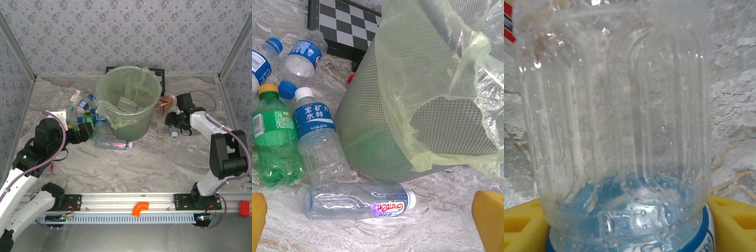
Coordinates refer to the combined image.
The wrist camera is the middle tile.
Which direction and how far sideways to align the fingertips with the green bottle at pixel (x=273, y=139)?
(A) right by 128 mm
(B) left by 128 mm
(B) left by 128 mm

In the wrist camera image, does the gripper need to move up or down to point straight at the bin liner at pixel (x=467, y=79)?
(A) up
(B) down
(A) up

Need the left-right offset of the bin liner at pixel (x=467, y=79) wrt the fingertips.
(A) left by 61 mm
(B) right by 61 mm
(B) right by 61 mm

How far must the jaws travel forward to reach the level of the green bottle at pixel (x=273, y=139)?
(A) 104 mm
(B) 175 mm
(B) 175 mm

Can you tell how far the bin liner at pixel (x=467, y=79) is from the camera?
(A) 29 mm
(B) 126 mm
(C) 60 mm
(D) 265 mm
(B) 126 mm

